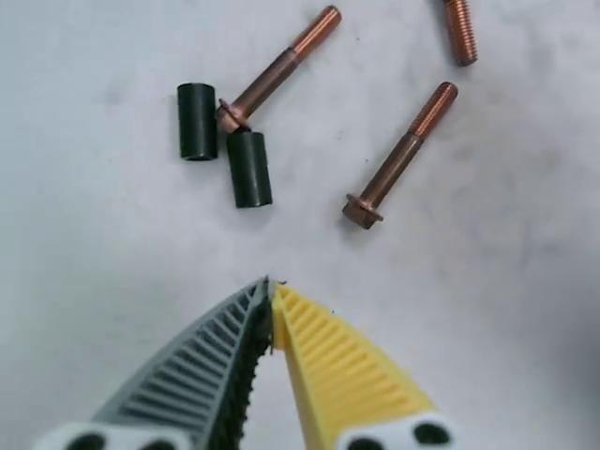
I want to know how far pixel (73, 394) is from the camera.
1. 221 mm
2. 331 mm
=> 1
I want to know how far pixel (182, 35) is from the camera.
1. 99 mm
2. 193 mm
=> 2
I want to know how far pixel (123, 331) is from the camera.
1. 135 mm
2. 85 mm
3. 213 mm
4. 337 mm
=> 3
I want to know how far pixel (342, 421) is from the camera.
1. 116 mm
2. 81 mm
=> 2
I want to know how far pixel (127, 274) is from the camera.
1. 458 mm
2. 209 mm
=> 2
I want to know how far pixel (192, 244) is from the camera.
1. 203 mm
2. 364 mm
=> 1
